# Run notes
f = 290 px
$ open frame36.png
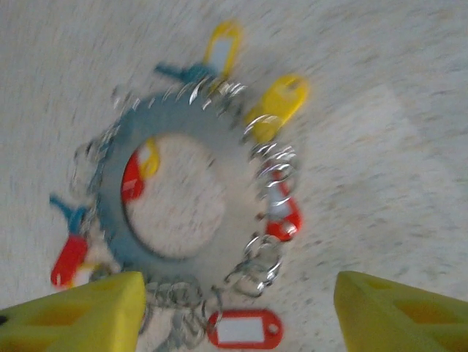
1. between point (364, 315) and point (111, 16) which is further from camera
point (111, 16)
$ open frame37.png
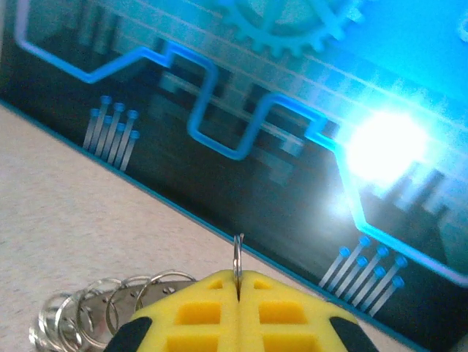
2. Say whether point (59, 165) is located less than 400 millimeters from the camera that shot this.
nope
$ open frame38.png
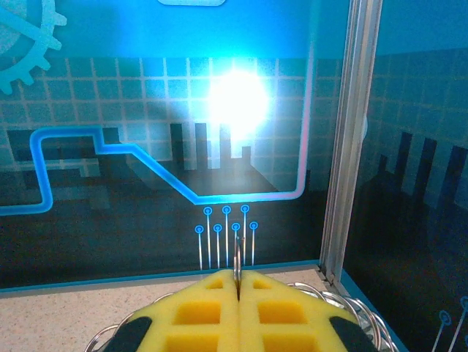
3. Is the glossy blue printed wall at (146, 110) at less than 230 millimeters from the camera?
nope
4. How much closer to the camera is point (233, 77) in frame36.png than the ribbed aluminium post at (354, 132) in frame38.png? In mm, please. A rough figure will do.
320 millimeters
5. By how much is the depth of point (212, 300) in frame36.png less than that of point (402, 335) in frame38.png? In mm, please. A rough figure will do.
247 millimeters
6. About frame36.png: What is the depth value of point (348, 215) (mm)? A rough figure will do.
158 millimeters
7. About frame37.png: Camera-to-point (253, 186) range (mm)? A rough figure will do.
576 millimeters
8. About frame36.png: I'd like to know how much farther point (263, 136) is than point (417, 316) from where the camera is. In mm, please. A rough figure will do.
106 millimeters
